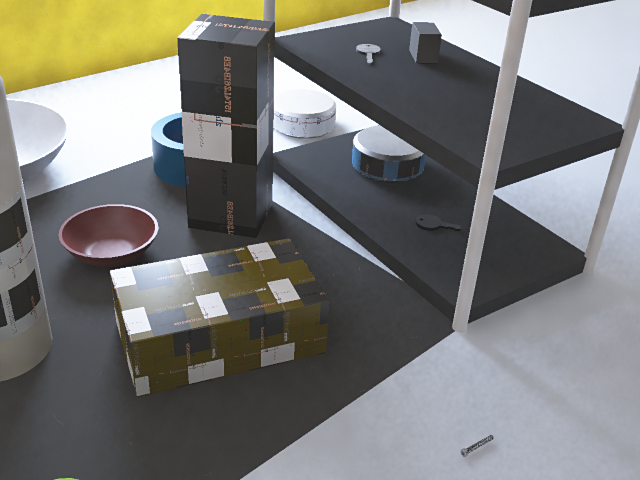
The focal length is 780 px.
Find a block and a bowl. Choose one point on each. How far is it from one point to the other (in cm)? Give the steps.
Block: pixel (425, 42), depth ≈ 79.7 cm
Bowl: pixel (108, 234), depth ≈ 79.6 cm
Difference across the image ≈ 37.8 cm
Depth difference = 79.7 - 79.6 = 0.1 cm
Total distance = √(difference across the image² + depth difference²) = √(37.8² + 0.1²) = 37.8 cm
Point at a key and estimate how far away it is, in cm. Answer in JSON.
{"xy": [368, 51], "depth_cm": 82.3}
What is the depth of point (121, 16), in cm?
113.3
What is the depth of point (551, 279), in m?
0.760
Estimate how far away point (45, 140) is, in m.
0.928
